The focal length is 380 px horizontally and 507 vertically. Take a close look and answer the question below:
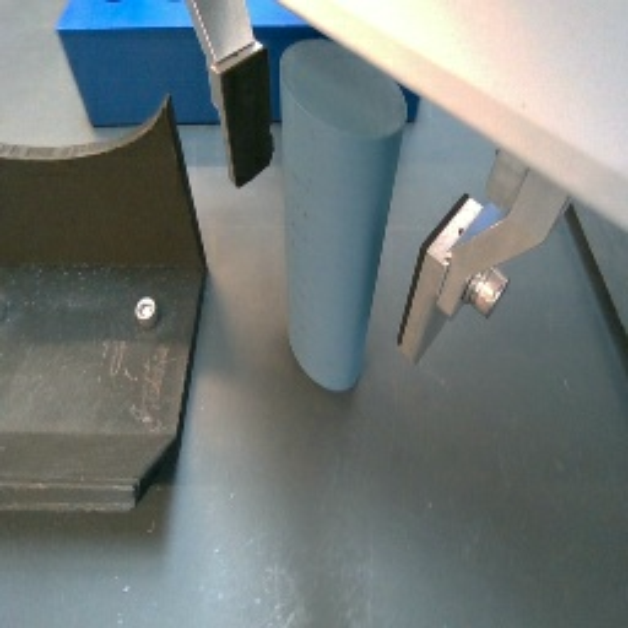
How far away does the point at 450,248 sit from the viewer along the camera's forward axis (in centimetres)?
10.7

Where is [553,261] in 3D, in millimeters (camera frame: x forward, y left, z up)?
(211, -137, 22)

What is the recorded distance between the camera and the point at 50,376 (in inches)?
6.61

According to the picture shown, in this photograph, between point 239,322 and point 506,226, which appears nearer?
point 506,226

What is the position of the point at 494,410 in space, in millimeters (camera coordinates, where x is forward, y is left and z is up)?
(170, -84, -33)

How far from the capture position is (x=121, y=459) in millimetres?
135

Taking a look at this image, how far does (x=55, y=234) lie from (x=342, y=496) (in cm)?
16.3

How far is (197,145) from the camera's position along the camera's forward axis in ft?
0.833

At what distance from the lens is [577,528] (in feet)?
0.487

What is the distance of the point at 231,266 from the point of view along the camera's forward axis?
20.7 cm

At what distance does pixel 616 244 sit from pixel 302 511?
0.619ft

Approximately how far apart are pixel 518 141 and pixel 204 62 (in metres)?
0.224

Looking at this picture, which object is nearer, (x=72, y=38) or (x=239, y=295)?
(x=239, y=295)

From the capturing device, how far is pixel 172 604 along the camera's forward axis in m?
0.136

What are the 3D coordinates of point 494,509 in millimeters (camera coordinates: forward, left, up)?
(151, -75, -58)

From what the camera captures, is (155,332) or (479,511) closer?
(479,511)

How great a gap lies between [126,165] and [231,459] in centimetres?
10.3

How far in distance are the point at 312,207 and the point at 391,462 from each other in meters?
0.091

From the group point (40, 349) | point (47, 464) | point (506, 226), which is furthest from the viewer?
point (40, 349)

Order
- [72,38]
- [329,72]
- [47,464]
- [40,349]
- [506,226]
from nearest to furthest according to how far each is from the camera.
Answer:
[506,226], [329,72], [47,464], [40,349], [72,38]

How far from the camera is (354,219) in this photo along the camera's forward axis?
4.33 inches

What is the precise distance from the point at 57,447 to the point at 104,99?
0.184 meters

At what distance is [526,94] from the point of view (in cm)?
6.1
